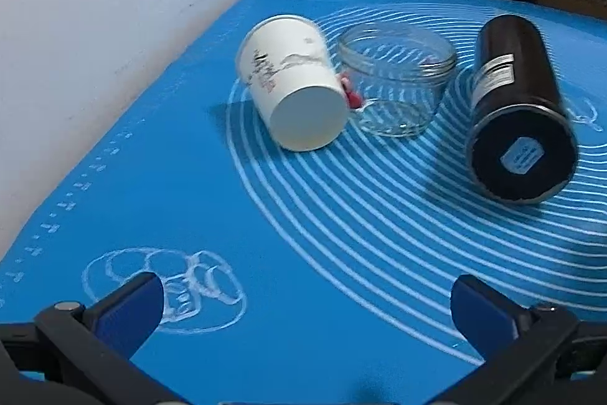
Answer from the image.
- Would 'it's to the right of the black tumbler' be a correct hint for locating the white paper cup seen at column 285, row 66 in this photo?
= no
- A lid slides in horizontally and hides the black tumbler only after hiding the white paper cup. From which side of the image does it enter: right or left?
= left
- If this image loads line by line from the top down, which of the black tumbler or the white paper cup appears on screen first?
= the white paper cup
